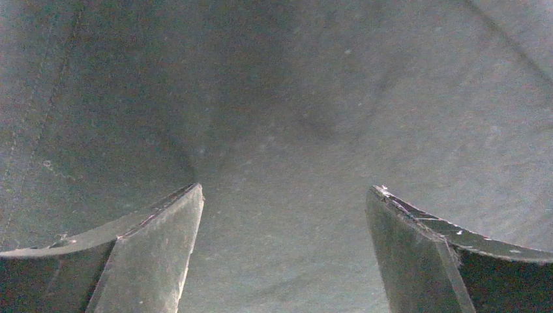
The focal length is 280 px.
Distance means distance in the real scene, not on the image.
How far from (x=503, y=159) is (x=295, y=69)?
8.03 inches

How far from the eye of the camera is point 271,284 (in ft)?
0.732

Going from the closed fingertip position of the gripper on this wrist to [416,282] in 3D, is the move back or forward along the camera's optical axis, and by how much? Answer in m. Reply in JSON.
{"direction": "back", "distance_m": 0.058}

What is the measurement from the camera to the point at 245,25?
0.413 feet

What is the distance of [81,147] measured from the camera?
0.430ft

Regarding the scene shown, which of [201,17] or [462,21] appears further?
[462,21]

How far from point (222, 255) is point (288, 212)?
54 mm

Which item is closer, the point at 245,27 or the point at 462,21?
the point at 245,27

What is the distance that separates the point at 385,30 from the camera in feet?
0.479

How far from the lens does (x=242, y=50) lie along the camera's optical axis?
0.131 metres

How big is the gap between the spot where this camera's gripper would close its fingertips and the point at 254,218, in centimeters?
4.4

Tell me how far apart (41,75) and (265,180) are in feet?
0.378

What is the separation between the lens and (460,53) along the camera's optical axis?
167mm

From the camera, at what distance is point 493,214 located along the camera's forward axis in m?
0.271

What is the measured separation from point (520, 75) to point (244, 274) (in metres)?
0.239

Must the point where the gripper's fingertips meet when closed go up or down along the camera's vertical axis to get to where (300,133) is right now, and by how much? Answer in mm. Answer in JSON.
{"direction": "up", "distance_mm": 33}

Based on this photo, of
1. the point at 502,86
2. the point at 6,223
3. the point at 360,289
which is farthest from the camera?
the point at 360,289

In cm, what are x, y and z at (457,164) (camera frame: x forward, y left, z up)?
(21.8, -13.7, -0.6)

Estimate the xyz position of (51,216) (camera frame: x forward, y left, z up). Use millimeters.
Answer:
(143, 118, -31)

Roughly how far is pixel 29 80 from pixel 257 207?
0.417ft

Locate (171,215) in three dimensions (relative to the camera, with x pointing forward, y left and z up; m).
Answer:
(0.110, 0.043, -0.023)

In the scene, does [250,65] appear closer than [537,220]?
Yes

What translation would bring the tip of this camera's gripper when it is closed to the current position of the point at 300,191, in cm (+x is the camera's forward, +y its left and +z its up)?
(3.5, -1.2, -0.3)

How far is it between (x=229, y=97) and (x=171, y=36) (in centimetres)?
3.7

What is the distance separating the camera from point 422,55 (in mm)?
160

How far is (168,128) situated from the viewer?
0.455 feet

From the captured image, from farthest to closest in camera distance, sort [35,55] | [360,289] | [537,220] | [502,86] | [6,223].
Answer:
[537,220] > [360,289] > [502,86] > [6,223] > [35,55]
